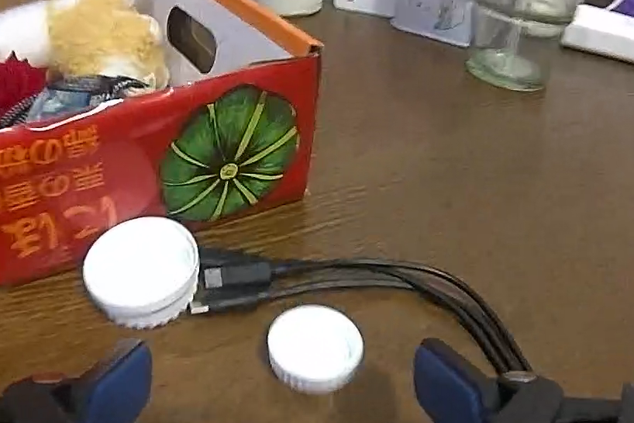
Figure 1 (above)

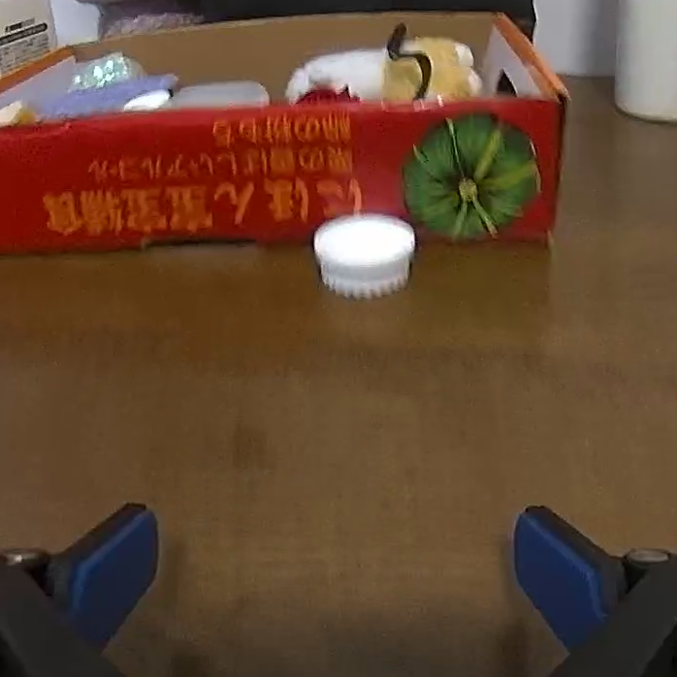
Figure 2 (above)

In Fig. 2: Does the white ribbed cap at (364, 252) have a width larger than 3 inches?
no

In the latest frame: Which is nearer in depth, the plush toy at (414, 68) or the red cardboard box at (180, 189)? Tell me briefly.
The red cardboard box is nearer.

